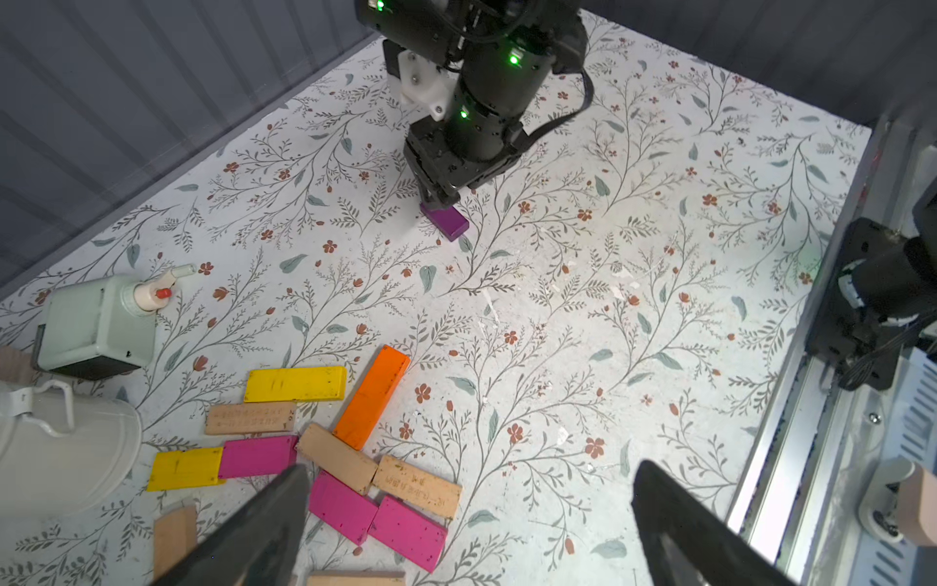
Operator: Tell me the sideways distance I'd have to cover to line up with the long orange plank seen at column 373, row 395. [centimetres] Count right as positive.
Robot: -8.9
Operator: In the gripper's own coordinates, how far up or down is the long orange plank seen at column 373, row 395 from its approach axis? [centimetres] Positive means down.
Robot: 13.4
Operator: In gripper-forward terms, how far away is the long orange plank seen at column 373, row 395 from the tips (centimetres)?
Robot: 17.3
